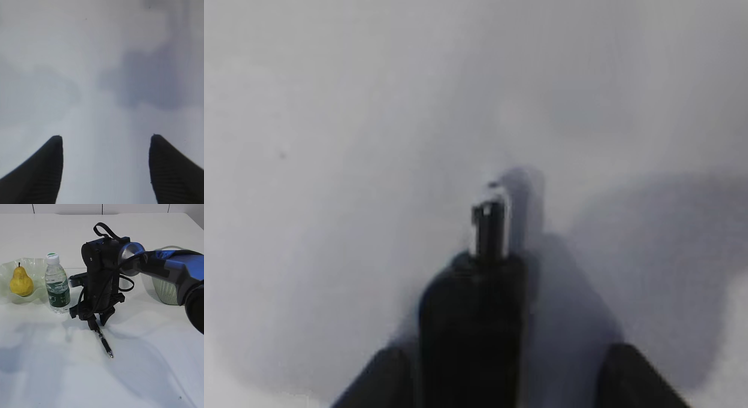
Q1. depth from camera for the point at (364, 32)
(in m) Round it.
A1. 0.11 m, roughly.

Q2. What is the depth value of the white desk at (221, 110)? (in m) Round it.
A2. Roughly 0.11 m.

Q3. How far does the camera sit from the point at (404, 138)? (in m) Round it.
A3. Its depth is about 0.11 m.

